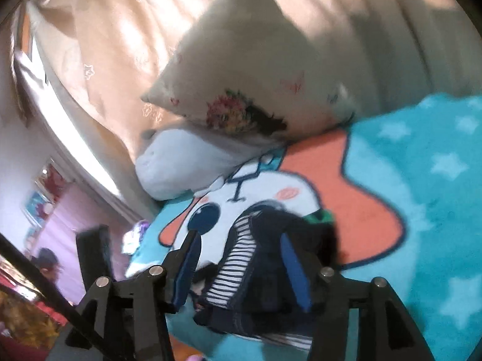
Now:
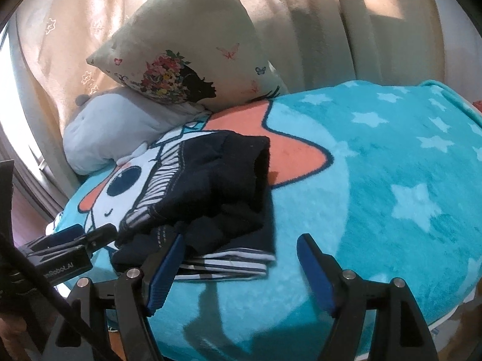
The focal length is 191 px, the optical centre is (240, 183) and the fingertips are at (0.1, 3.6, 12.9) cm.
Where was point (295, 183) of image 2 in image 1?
[366, 266]
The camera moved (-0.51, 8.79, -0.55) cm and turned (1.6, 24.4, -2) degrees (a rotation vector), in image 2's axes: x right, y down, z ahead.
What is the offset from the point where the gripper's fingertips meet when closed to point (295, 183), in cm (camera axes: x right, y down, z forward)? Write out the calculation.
In image 1: (366, 266)
Lens distortion: too large to triangulate
Depth by eye ≈ 18.6 cm
Right of the camera ≈ 5.6 cm
Down from the camera ≈ -0.1 cm
From the fingertips = (right, down, depth) − fingertips = (5.6, -0.1, 18.6) − (0.1, 3.6, 12.9) = (5.5, -3.7, 5.7) cm
Is that point where the fingertips would close? no
